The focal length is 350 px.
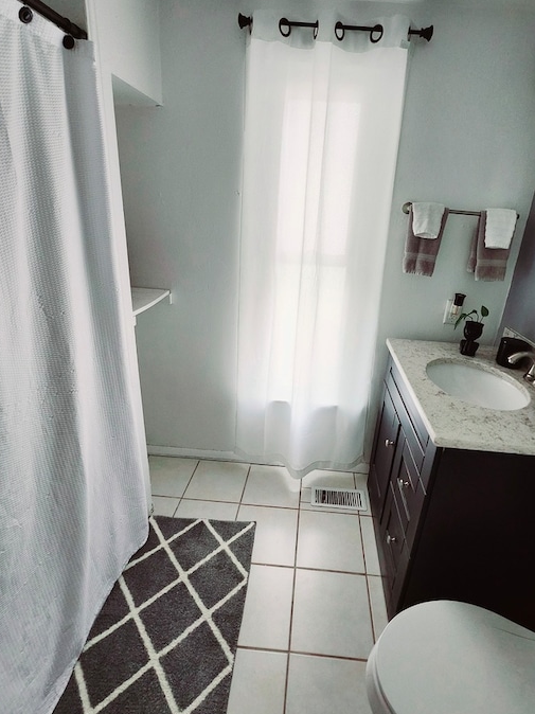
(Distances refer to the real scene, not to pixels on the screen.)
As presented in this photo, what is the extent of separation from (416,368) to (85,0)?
173cm

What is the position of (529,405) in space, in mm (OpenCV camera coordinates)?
(960, 170, 1238)

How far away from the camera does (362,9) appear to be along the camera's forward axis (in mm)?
1366

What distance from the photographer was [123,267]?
1.41 metres

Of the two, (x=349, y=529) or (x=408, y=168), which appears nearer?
(x=408, y=168)

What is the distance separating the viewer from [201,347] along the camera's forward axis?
203 centimetres

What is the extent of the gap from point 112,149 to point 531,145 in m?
1.82

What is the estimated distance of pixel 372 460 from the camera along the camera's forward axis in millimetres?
2055

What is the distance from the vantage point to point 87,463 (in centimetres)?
123

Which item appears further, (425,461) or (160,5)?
(160,5)

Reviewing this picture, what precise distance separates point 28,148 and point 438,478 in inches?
58.4

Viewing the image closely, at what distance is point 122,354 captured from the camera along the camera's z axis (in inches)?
52.3

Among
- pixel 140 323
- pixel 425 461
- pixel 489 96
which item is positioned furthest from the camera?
pixel 140 323

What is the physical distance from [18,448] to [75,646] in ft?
2.61

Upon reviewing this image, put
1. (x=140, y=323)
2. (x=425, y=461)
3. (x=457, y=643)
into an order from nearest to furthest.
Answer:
(x=457, y=643), (x=425, y=461), (x=140, y=323)

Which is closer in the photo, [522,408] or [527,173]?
[522,408]

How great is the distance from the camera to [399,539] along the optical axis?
1367 mm

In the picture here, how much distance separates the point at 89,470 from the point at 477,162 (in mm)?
2076

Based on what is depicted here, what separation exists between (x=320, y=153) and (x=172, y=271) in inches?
38.0

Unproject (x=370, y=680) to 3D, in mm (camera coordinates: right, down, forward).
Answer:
(256, 782, 918)

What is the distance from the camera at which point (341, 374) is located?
1.90 metres

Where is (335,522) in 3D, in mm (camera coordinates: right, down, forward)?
(361, 846, 1884)

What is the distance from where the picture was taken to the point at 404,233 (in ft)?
5.53
